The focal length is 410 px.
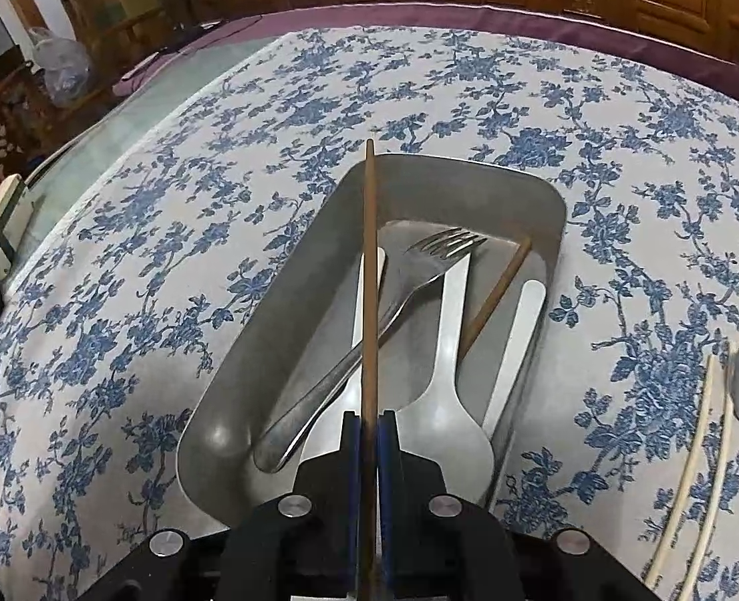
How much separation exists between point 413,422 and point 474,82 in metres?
0.359

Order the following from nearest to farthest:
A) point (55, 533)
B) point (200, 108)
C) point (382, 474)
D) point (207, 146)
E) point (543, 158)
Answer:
point (382, 474)
point (55, 533)
point (543, 158)
point (207, 146)
point (200, 108)

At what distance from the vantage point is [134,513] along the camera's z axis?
185 millimetres

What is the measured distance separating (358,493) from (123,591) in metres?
0.054

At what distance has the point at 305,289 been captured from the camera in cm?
21.4

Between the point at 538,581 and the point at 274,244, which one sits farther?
the point at 274,244

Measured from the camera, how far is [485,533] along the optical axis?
6.8 centimetres

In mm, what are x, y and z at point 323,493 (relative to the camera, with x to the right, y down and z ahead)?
(-10, 42, 83)

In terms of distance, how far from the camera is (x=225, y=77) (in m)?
0.536

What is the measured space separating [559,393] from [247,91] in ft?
1.657

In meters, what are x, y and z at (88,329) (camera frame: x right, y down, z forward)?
(-0.230, 0.021, 0.280)

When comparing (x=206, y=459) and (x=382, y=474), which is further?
(x=206, y=459)

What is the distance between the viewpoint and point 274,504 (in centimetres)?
7.6

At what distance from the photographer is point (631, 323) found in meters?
0.197

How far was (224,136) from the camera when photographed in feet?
1.344

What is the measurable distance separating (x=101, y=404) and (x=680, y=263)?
400 millimetres

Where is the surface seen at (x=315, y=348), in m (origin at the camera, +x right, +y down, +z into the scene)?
(-0.030, 0.027, 0.227)

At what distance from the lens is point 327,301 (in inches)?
9.36

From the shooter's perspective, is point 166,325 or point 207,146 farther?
point 207,146

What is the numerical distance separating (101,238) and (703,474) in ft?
1.668

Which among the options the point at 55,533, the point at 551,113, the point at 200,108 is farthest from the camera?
the point at 200,108

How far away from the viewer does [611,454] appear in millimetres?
161

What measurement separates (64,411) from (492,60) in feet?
1.790
